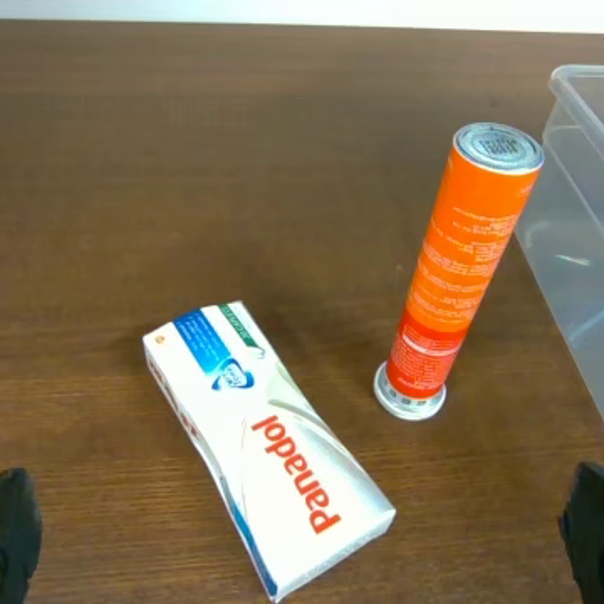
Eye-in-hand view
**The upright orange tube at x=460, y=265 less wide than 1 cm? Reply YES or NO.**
NO.

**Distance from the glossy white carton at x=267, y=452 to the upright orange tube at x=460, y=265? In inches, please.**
3.9 in.

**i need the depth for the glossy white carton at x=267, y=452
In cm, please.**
20.7 cm.

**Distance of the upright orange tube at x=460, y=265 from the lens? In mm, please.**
185 mm.

